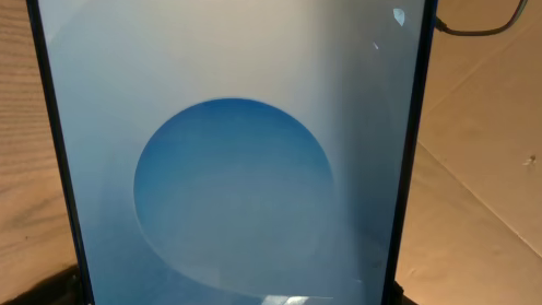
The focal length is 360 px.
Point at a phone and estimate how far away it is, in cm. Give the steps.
Position in the image: (233, 95)
Endpoints: (63, 184), (408, 184)
Span in pixels = 408 − 63 = 345 px
Real span ≈ 7.7 cm
Distance = focal length × real span ÷ span in pixels = 360 × 7.7 ÷ 345 = 8.0 cm
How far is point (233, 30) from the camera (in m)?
0.070
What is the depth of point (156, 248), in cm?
8.4
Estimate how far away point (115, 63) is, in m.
0.071
